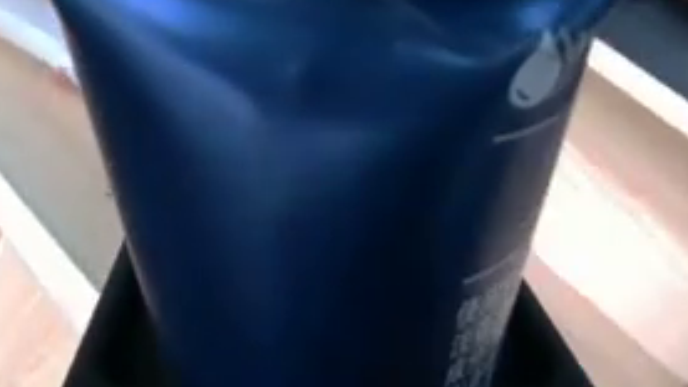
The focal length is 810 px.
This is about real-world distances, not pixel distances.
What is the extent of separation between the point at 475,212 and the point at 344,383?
0.02m

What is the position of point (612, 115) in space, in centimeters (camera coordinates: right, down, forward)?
(21.9, -6.6, 70.5)

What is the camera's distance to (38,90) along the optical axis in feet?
1.35

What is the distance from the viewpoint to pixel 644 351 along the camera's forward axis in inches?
27.65

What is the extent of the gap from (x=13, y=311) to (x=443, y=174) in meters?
0.30

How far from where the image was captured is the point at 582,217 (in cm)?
72.0

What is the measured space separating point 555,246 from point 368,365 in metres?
0.69

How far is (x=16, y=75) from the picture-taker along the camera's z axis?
0.41m

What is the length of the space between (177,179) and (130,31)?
0.01m

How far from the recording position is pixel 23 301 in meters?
0.31

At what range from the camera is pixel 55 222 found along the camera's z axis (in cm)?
32.2

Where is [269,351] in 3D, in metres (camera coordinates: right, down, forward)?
(-0.005, 0.011, 0.059)

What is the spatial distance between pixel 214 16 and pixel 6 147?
32.8 cm

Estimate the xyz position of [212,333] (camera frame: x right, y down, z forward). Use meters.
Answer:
(-0.010, 0.010, 0.060)

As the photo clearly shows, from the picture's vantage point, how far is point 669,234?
69.1cm

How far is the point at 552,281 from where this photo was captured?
2.358ft

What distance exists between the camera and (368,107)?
0.161 feet
